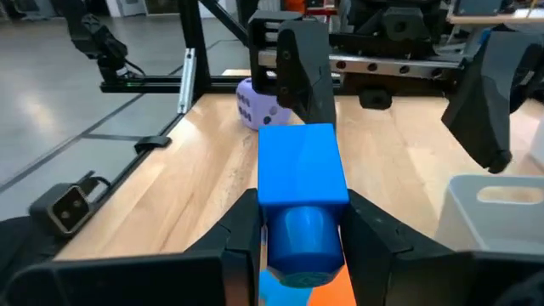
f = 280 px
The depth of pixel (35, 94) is 3.00 m.
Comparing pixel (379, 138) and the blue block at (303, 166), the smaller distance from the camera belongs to the blue block at (303, 166).
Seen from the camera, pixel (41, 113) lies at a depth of 2.60 m.
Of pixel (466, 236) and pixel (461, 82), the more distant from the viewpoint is pixel (466, 236).
